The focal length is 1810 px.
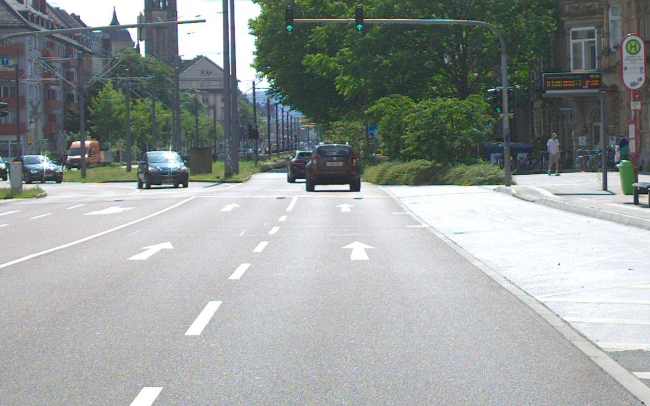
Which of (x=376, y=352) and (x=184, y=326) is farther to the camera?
(x=184, y=326)

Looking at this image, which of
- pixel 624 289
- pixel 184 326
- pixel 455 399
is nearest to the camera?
pixel 455 399

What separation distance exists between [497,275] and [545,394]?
386 inches

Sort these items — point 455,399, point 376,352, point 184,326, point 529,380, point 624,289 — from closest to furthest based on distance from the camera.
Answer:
1. point 455,399
2. point 529,380
3. point 376,352
4. point 184,326
5. point 624,289

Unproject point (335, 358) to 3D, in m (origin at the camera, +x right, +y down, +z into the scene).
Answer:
(0.07, 1.09, 12.86)

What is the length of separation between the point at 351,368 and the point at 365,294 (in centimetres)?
569

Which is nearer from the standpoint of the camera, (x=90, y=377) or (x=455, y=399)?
(x=455, y=399)

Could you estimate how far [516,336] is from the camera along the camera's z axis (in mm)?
14336

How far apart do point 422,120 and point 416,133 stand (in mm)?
1612

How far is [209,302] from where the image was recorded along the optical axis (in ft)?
55.8

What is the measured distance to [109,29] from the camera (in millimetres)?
58459

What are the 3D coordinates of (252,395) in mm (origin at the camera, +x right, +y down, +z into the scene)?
(-435, 1152, 10966)

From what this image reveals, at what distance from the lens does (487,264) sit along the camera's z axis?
75.7 feet

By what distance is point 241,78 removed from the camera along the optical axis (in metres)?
80.0

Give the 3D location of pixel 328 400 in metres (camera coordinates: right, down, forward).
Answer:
(0.02, 1.16, 10.71)

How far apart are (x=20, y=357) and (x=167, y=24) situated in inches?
1813

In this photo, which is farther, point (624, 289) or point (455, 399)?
point (624, 289)

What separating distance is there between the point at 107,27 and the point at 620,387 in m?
48.5

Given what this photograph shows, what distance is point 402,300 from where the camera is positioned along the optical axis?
56.8 feet

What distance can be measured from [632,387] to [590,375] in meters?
0.62

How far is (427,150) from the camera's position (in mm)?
77614

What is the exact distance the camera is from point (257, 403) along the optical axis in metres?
10.6

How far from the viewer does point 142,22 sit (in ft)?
192
